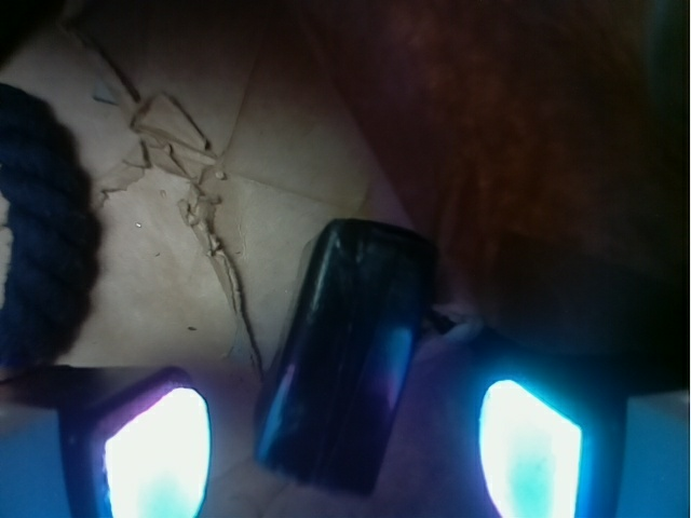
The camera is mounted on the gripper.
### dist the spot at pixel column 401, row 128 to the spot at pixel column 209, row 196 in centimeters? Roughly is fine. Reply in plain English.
That's roughly 6 cm.

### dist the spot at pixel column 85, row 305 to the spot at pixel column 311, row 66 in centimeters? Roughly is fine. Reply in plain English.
That's roughly 9 cm.

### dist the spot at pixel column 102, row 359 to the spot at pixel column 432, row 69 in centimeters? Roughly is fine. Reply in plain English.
That's roughly 12 cm.

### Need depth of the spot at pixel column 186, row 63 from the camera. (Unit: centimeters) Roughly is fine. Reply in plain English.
I'd estimate 9 cm.

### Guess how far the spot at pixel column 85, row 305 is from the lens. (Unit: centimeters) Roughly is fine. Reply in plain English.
About 9 cm from the camera.

